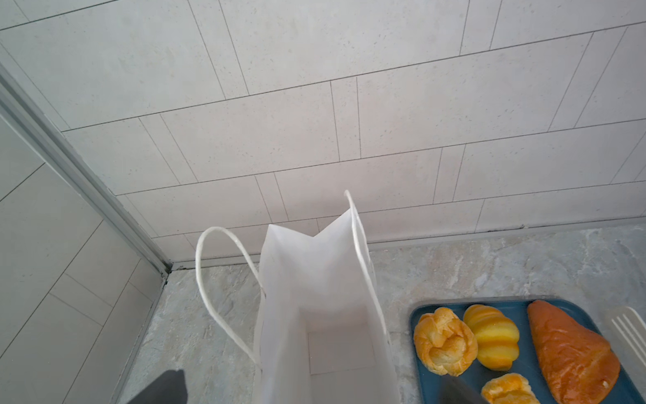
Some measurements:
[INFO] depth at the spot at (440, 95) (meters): 0.43
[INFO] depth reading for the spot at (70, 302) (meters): 0.46
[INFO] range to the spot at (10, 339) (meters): 0.37
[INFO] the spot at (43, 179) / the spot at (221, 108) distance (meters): 0.32
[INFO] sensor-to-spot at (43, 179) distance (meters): 0.45
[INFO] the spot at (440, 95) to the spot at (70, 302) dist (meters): 0.69
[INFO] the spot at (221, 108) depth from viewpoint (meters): 0.44
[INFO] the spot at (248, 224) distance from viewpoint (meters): 0.60
